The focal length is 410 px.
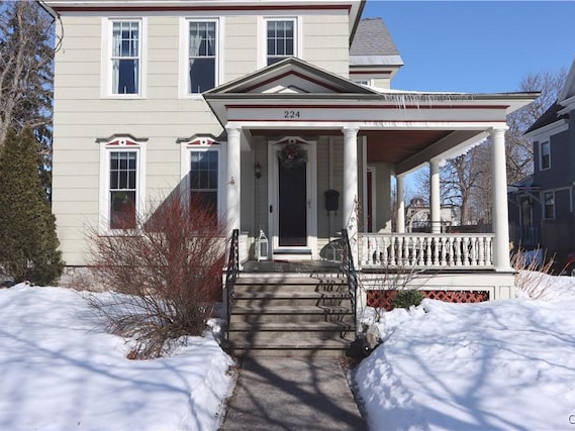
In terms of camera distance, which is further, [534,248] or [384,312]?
[534,248]

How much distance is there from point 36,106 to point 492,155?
85.6ft

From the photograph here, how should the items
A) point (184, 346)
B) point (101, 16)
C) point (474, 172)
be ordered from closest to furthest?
point (184, 346) → point (101, 16) → point (474, 172)

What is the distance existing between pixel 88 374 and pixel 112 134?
717 centimetres

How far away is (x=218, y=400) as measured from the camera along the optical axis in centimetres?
442

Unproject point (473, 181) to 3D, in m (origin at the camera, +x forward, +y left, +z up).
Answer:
(36.98, -16.52, 3.05)

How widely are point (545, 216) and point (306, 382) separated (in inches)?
758

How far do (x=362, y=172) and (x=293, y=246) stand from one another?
95.2 inches

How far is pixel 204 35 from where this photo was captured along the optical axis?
10409 millimetres

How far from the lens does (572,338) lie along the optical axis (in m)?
5.15

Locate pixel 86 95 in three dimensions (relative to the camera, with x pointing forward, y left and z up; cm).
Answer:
(1019, 496, 296)

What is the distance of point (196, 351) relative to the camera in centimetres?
531

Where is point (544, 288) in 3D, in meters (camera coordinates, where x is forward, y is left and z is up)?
(8.54, -5.26, -1.49)

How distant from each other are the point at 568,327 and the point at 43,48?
28544 mm

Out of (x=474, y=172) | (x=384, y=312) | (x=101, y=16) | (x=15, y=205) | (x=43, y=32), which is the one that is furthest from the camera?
(x=474, y=172)

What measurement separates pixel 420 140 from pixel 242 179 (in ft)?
14.4

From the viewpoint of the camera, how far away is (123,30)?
10.4 metres

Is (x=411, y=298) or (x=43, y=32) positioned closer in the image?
(x=411, y=298)

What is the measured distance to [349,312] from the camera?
20.7ft

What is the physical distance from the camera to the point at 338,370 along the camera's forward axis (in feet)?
17.4

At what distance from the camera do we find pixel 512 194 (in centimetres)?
2298

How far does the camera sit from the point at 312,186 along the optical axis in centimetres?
969

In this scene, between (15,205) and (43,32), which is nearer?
(15,205)
